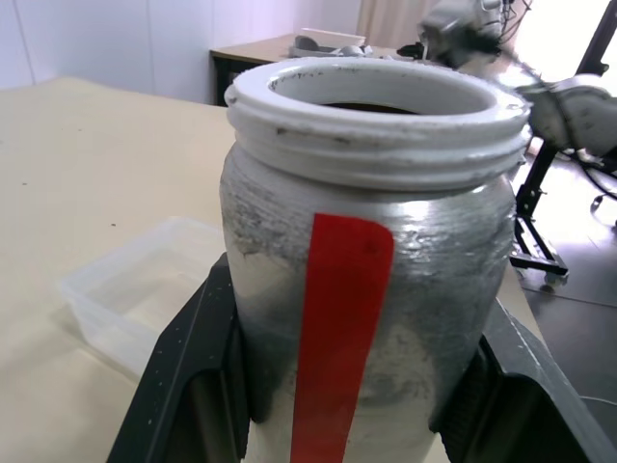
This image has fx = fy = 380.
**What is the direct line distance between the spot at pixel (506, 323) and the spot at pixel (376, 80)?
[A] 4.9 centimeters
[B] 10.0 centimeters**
A

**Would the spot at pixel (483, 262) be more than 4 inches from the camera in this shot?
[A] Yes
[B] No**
B

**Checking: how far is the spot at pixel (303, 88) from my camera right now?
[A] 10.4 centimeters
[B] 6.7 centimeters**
B

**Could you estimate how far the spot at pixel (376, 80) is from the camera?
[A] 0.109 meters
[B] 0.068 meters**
B

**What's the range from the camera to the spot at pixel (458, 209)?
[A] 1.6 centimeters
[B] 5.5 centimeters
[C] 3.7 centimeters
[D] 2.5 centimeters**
B

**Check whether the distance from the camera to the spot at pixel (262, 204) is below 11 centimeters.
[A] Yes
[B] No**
A

